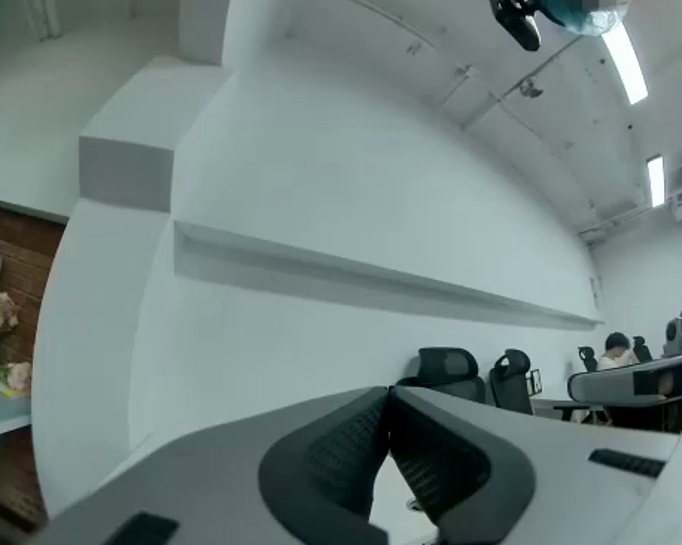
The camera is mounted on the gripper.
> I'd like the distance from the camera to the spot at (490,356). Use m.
Roughly 1.27 m
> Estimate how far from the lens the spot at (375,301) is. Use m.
Roughly 1.12 m
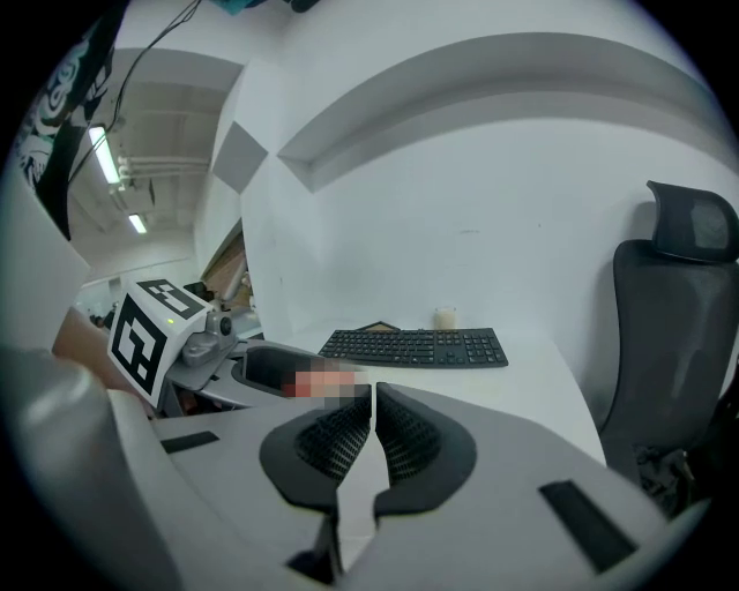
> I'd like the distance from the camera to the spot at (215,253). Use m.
Roughly 1.78 m
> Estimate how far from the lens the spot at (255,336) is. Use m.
Roughly 1.02 m
